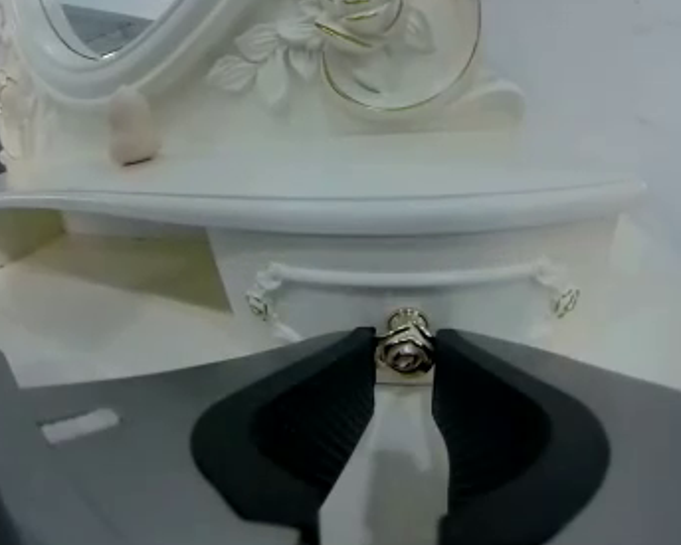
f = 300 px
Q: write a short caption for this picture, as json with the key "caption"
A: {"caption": "a black gripper closing on the knob of an ornate white dressing table"}
Q: Measure the straight-line distance from the point at (260, 113) to the small round brass-coloured metal knob @ (404, 345). In centimetres, please. Number only.
A: 19.8
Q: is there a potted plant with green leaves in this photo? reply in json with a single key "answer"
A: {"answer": "no"}
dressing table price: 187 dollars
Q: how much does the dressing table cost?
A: 187 dollars
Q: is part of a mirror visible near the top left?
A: yes, part of one is
